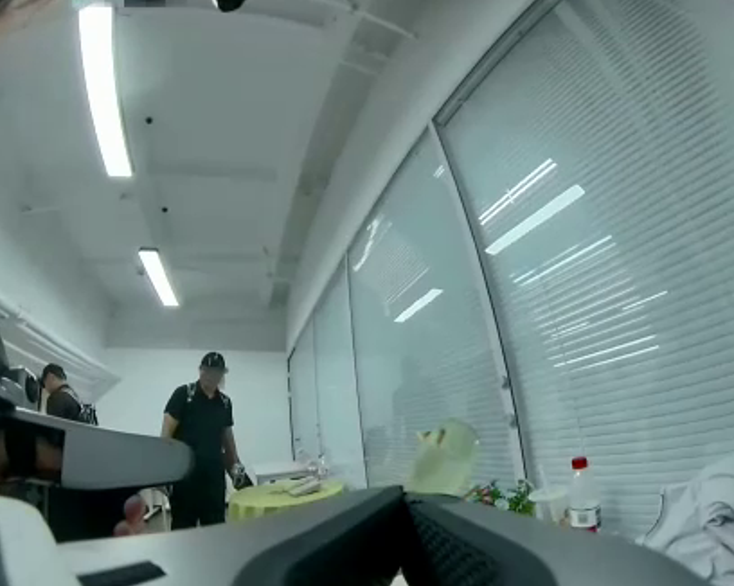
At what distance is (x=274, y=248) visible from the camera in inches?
140.29

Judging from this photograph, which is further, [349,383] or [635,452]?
[349,383]

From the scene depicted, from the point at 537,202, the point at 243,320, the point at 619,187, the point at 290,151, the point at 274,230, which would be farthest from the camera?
the point at 243,320

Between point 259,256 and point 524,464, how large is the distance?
384.7 cm

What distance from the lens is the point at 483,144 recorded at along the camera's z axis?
2.917 feet

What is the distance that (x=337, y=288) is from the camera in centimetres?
221.2

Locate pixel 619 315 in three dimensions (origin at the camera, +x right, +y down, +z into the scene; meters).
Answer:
(0.515, 0.020, 0.423)

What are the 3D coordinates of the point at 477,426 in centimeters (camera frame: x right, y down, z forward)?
(33.7, 40.1, 71.2)

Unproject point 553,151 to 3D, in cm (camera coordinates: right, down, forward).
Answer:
(48.3, -40.9, 62.4)

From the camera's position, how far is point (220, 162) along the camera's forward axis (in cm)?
240.8

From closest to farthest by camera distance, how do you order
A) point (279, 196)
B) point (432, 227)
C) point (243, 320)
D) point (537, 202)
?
point (537, 202), point (432, 227), point (279, 196), point (243, 320)

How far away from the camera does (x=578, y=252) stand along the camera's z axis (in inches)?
21.05

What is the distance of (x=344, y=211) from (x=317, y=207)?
42.74 inches

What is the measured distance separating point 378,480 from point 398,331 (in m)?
0.840

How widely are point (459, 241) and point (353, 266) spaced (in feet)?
3.474

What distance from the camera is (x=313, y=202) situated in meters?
3.051

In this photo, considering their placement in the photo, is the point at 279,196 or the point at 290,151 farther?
the point at 279,196

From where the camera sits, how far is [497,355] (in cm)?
68.9

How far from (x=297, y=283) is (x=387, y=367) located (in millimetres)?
2860

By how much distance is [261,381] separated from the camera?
4.394 m

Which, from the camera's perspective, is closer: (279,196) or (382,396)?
(382,396)

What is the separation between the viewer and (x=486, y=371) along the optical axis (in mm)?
723

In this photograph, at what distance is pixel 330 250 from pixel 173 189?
1.810 metres
